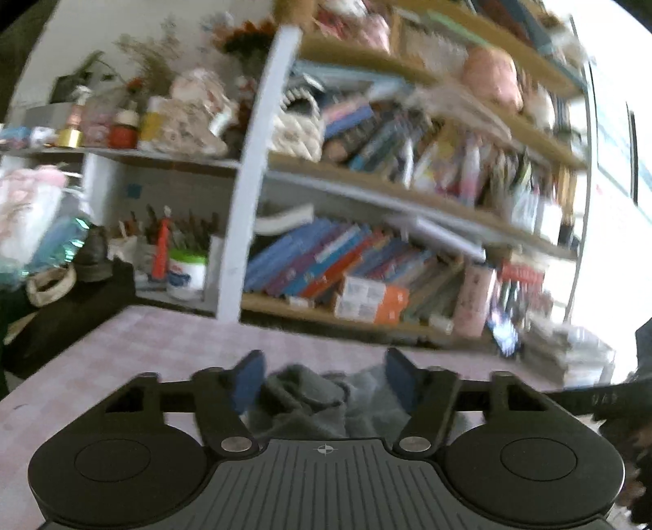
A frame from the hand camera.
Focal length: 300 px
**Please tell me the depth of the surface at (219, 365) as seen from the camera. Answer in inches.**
Around 15.3 in.

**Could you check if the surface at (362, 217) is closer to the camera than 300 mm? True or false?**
false

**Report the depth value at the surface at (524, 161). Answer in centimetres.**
Close to 57.6 cm.

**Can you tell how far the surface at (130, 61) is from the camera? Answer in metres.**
0.579 m or so.

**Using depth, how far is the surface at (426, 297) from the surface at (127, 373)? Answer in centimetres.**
About 62.7 cm apart.

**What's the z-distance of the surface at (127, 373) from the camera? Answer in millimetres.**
Depth: 298 mm.

